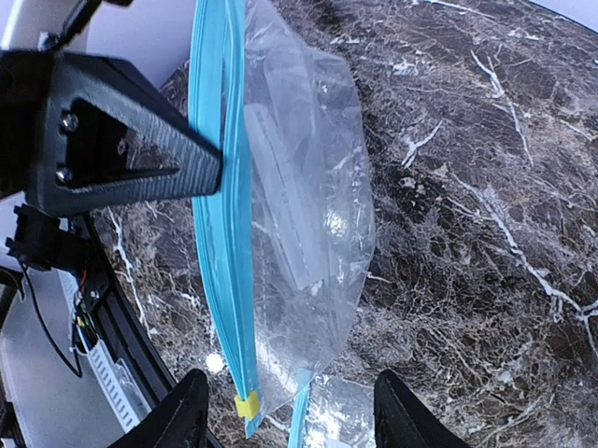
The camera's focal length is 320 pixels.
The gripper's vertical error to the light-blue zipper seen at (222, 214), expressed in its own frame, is 1.6 in up.
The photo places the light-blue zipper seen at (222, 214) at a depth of 4.6 in.
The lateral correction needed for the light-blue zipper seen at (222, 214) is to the left.
